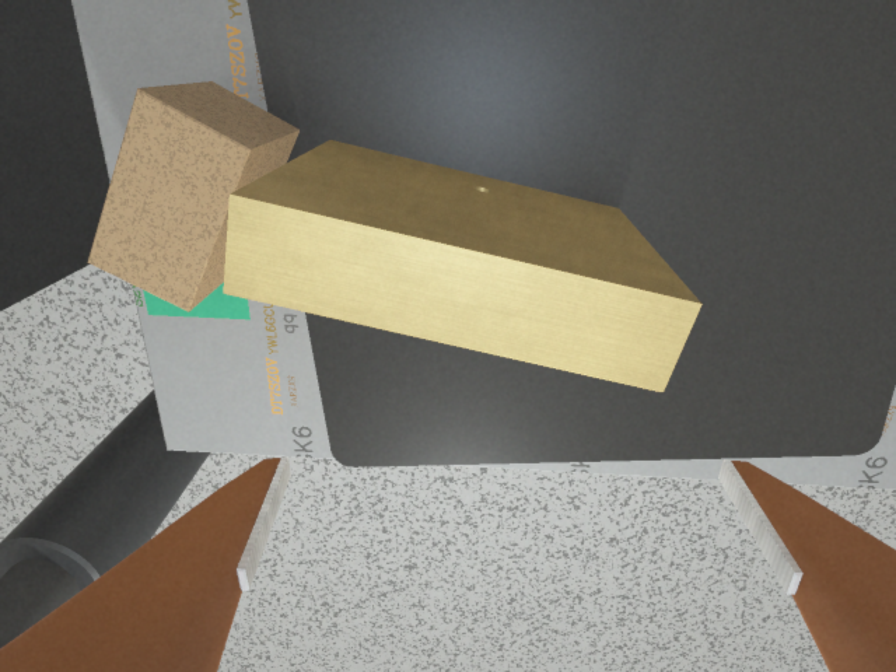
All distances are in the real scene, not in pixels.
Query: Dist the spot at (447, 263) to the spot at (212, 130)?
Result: 0.126 meters.
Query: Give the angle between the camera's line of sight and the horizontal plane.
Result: 65 degrees.
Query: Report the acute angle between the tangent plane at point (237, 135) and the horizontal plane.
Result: 89 degrees.
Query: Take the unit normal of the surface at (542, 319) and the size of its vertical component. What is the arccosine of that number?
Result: 0 degrees.
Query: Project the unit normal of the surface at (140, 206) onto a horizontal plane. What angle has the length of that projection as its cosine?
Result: 90 degrees.
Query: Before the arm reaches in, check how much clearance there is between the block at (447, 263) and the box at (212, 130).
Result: 0.016 meters.
